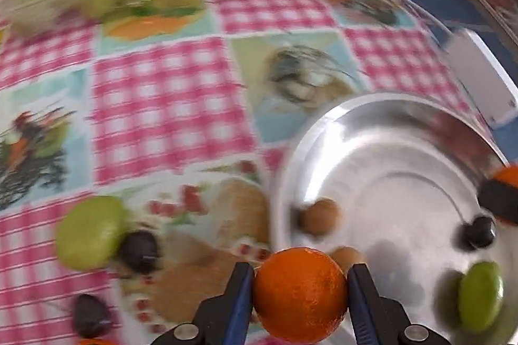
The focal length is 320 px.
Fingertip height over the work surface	3.2 inches.
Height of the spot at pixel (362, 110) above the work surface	1.1 inches.
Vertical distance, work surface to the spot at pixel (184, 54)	0.0 inches.
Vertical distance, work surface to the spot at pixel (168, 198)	0.0 inches.
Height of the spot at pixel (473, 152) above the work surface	0.7 inches.
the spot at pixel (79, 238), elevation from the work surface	1.3 inches.
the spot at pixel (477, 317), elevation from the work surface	0.9 inches.
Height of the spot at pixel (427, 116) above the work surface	0.9 inches.
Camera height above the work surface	8.3 inches.
